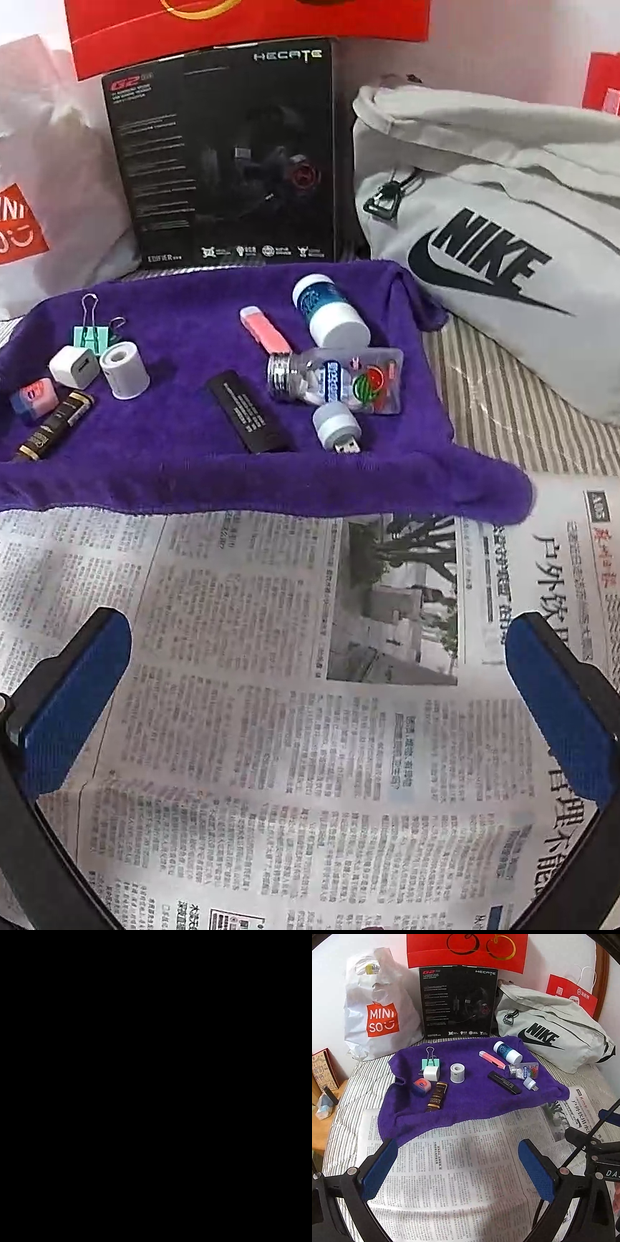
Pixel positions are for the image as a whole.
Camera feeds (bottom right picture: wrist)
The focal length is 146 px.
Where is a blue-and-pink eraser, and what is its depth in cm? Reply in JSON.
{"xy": [422, 1087], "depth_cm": 27.1}
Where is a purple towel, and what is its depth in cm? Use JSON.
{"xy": [474, 1097], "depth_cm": 28.0}
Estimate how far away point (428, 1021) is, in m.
0.376
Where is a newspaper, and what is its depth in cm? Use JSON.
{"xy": [460, 1159], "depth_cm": 21.1}
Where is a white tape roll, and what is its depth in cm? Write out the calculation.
Position in the image: (457, 1073)
Endpoints: (457, 1063), (457, 1083)
Size in pixels = 1083 - 1063 = 20 px
True size: about 4.1 cm
Depth = focal length * true size / size in pixels = 146 * 4.1 / 20 = 29.9 cm
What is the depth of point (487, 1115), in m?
0.248
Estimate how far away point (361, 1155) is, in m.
0.202
